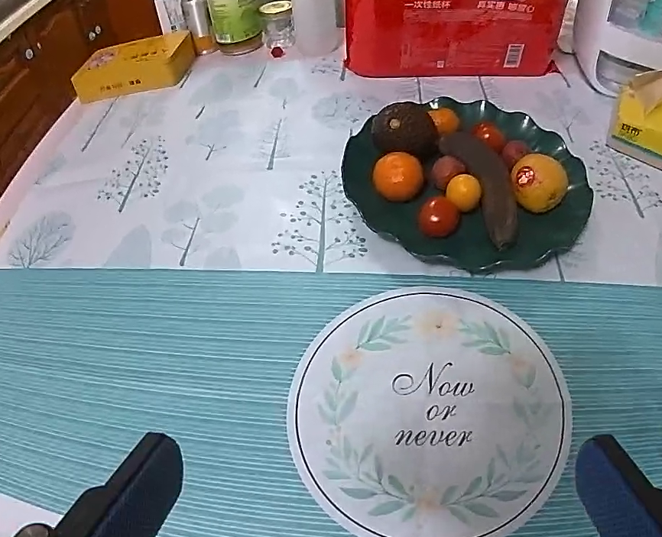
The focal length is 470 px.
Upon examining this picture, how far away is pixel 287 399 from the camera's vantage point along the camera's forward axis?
0.33 meters

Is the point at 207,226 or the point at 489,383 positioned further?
the point at 207,226

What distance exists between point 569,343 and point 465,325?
8.6 centimetres

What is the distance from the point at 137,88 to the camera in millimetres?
628

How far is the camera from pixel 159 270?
41.1 centimetres

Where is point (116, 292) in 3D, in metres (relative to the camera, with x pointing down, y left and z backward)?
(0.019, 0.197, -0.400)

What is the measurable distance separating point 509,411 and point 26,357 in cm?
41.7

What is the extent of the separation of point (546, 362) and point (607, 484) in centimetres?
26.2

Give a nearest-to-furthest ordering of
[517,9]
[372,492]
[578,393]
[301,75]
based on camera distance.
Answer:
[372,492] < [578,393] < [517,9] < [301,75]

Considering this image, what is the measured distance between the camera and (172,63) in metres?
0.61

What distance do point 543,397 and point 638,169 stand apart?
32.5 cm

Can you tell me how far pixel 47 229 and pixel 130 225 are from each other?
0.12 metres

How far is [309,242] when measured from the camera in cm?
41.4

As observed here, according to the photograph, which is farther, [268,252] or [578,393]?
[268,252]

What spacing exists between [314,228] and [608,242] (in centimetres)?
27.7

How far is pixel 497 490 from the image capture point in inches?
10.62

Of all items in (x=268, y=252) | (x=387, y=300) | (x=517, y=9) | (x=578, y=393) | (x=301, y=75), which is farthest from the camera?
(x=301, y=75)

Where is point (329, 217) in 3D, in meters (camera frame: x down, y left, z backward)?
(-0.047, 0.001, -0.431)

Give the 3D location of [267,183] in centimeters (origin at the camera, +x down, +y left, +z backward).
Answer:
(-8.6, 6.5, -46.8)

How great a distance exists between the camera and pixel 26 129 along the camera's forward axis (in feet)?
4.37

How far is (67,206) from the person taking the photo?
488mm

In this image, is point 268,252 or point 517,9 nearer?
point 268,252

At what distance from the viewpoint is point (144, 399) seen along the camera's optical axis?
0.33m
